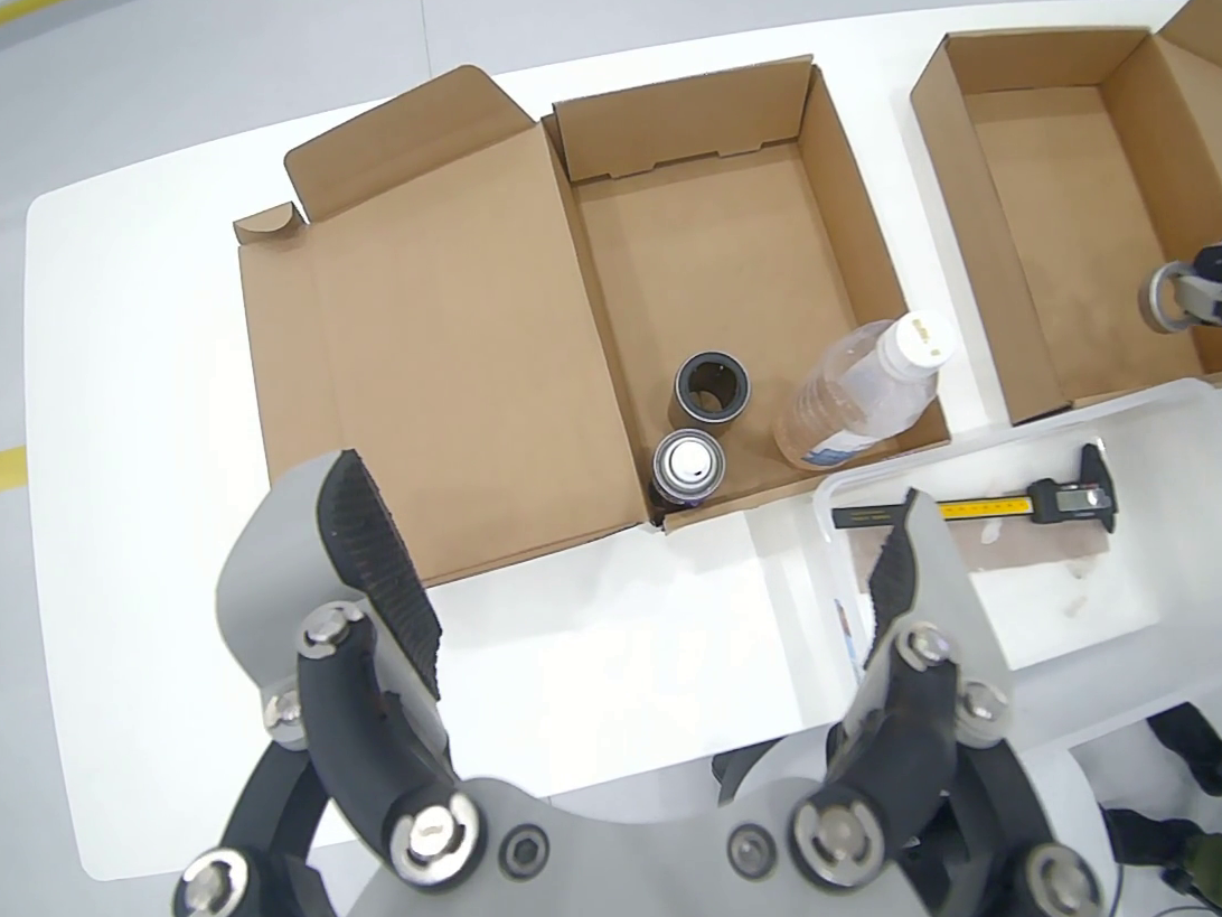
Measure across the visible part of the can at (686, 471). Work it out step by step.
Physical size ≈ 4.4 cm
Edges: (651, 467), (723, 476)
Apparent size = √((723 - 651)² + (476 - 467)²) = 73 px
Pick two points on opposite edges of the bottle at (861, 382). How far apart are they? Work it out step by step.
Physical size ≈ 6.2 cm
Edges: (837, 342), (894, 435)
Apparent size = √((894 - 837)² + (435 - 342)²) = 109 px
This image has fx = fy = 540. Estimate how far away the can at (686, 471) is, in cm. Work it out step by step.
Distance = focal length · physical size / apparent size = 540 · 4.4 / 73 = 32.5 cm
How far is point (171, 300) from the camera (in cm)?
42.8
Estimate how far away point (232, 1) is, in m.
1.38
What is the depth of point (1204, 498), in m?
0.36
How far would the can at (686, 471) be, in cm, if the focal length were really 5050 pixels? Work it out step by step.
Distance = focal length · physical size / apparent size = 5050 · 4.4 / 73 = 304.4 cm
